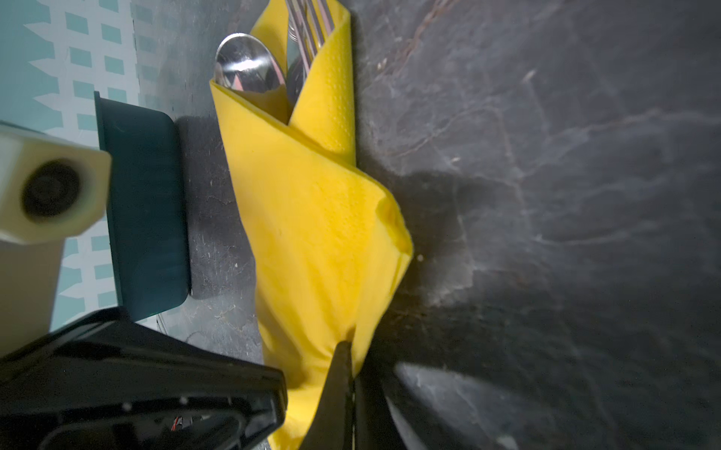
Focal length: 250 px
Q1. Pushing it toward the image centre, which direction does the dark blue tray seen at (144, 203) go: left or right?
A1. Right

Q2. If the image centre were the origin and the x-axis pointed right, would the spoon bowl seen at (248, 66)'s x value be positive or negative?
A2. Negative

Q3. Suppose the spoon bowl seen at (248, 66) gets nudged to the left in the picture; would it end up more centred?
A3. No

Q4. Should the camera swing left or right to carry the dark blue tray seen at (144, 203) away from the centre of the view?
A4. Right

